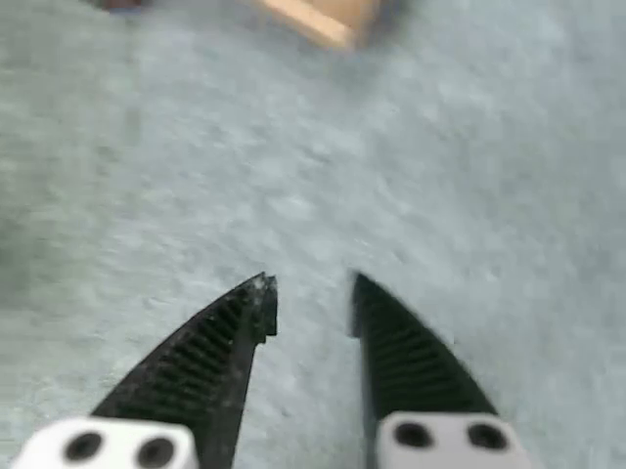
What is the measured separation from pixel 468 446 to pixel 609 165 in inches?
7.40

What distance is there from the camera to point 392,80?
0.191 m

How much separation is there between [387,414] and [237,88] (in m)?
0.150

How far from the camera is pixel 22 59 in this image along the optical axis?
183 mm

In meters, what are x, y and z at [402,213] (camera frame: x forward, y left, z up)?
(0.211, -0.045, 0.007)

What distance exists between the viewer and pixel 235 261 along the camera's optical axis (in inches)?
8.47

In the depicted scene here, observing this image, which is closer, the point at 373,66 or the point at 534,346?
the point at 373,66

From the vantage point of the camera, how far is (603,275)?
22.6 centimetres

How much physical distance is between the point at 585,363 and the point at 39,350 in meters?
0.290

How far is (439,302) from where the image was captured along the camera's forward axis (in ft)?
0.748

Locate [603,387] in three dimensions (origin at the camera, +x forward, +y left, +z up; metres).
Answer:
(0.249, -0.166, -0.090)

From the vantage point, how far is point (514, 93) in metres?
0.195

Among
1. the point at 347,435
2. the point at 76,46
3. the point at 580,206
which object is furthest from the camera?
the point at 347,435

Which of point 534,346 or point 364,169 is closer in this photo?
point 364,169

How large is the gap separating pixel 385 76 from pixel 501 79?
0.050 meters

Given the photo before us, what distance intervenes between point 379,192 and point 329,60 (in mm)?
63

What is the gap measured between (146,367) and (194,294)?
0.130 metres

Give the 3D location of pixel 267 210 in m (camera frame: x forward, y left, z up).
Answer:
(0.207, 0.019, 0.008)

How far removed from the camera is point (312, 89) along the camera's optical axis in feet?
0.626

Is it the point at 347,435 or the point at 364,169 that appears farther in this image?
the point at 347,435

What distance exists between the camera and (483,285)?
0.740 feet

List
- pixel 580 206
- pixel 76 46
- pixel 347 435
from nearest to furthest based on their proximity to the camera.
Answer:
pixel 76 46 < pixel 580 206 < pixel 347 435

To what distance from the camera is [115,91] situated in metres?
0.187
